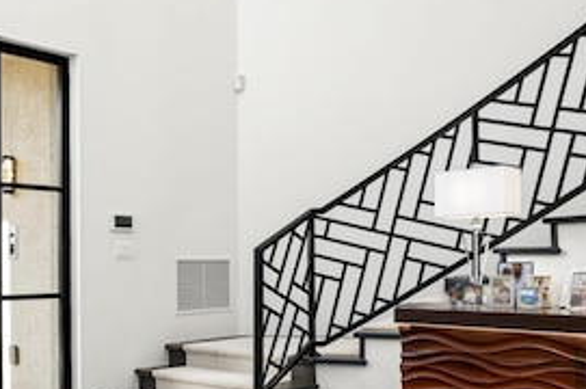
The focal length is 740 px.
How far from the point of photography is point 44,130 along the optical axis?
513cm

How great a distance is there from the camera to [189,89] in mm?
6036

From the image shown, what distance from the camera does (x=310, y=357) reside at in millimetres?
4871

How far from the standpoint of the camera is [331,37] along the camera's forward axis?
6.05 meters

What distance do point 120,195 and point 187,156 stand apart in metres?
0.77

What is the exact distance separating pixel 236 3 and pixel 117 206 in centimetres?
227

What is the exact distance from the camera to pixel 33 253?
4.95m

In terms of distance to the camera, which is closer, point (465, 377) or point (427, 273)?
point (465, 377)

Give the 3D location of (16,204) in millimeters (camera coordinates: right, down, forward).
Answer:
(-1878, 69, 4873)

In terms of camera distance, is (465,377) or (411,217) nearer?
(465,377)

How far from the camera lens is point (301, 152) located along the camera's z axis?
242 inches

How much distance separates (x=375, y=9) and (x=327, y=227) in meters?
1.72

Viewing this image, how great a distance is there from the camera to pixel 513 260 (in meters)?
4.18

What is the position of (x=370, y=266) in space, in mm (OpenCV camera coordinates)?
(584, 563, 5646)

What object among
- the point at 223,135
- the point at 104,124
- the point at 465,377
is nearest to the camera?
the point at 465,377

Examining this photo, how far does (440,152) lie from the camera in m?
5.49

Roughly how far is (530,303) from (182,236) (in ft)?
9.60

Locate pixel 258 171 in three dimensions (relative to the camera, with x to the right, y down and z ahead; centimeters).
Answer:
(-31, -18, 634)

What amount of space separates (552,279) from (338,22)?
115 inches

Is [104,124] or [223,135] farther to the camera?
[223,135]

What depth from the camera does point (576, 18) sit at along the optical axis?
503 centimetres

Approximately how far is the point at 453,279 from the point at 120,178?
2.57 meters

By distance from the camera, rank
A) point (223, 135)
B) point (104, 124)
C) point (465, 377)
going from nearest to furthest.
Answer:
point (465, 377)
point (104, 124)
point (223, 135)
